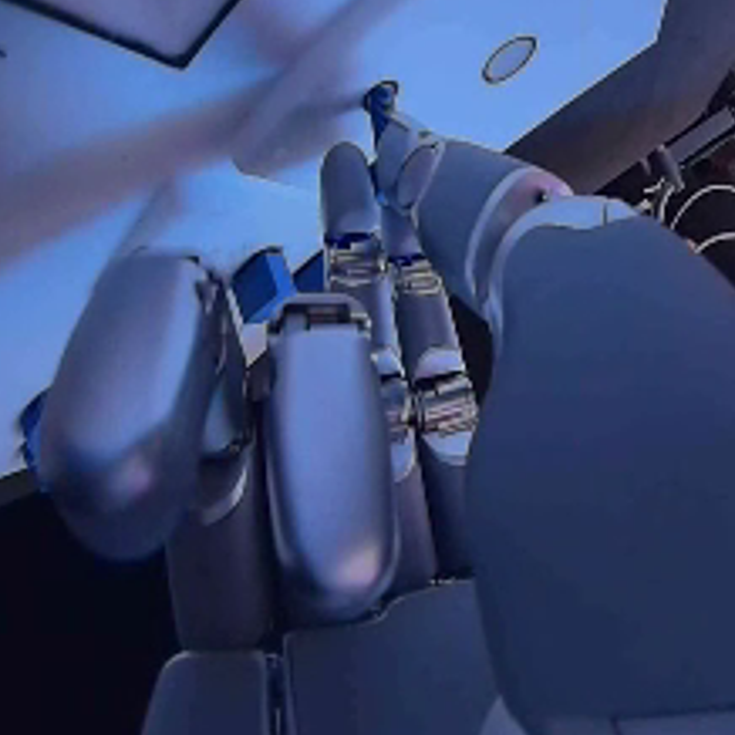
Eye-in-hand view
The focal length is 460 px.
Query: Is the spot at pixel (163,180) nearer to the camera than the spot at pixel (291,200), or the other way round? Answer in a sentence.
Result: When the spot at pixel (291,200) and the spot at pixel (163,180) are compared by distance to the camera, the closer is the spot at pixel (163,180).
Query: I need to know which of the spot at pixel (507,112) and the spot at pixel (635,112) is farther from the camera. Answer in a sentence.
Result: Between the spot at pixel (507,112) and the spot at pixel (635,112), the more distant from the lens is the spot at pixel (635,112).
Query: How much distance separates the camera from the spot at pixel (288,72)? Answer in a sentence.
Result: From the viewpoint of this photo, the spot at pixel (288,72) is 11.1cm away.
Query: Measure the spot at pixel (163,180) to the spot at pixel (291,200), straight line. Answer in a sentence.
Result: The vector from the spot at pixel (163,180) to the spot at pixel (291,200) has a length of 5.3cm.
